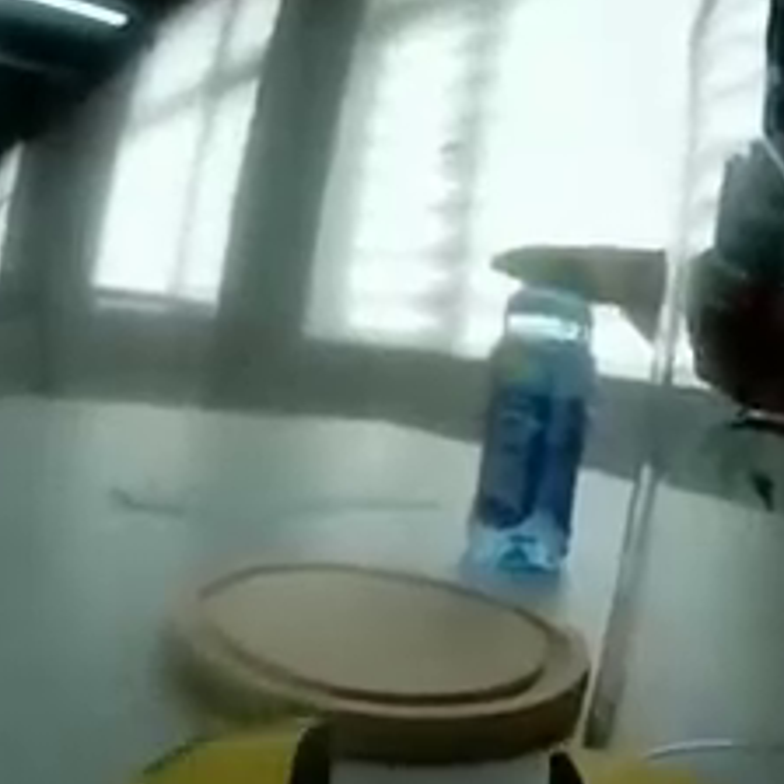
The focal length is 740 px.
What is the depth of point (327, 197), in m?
2.30
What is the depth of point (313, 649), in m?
0.26
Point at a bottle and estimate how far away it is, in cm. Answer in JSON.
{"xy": [540, 362], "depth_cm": 47.1}
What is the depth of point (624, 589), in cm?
49.2
